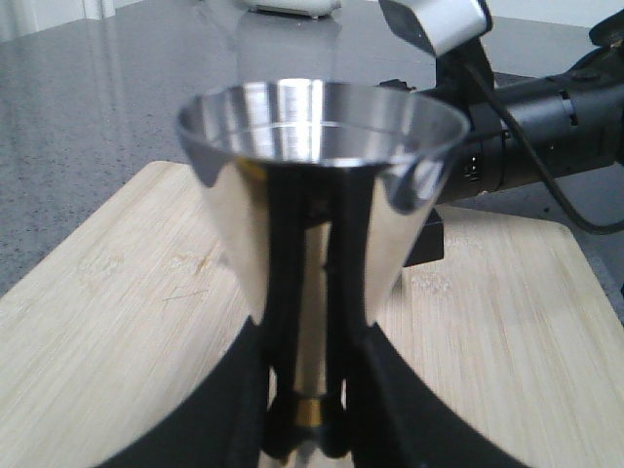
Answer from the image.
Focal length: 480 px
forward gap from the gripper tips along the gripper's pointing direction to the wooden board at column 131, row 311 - 8.5 cm
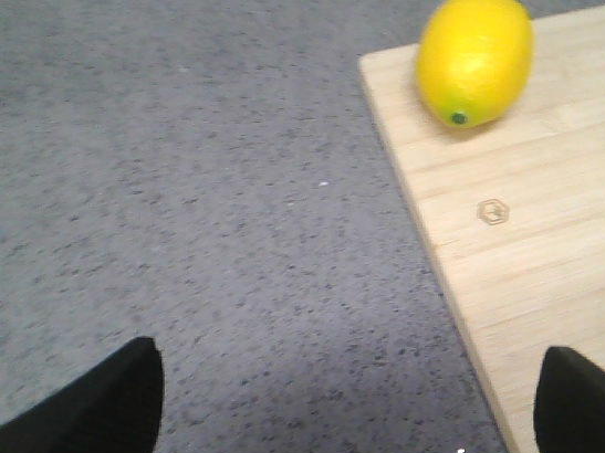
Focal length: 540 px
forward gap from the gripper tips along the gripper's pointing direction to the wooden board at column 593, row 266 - 16.9 cm
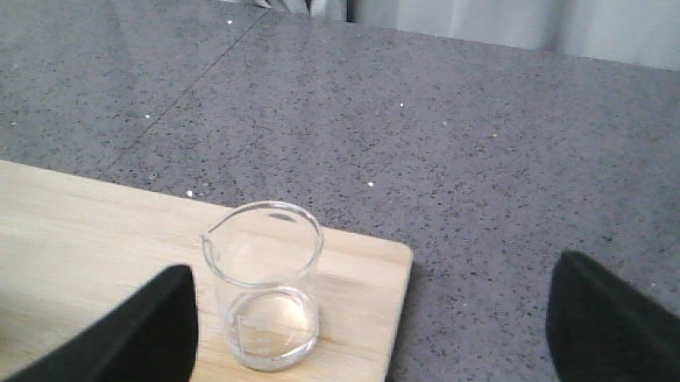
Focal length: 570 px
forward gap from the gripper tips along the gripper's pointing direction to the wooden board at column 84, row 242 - 17.5 cm
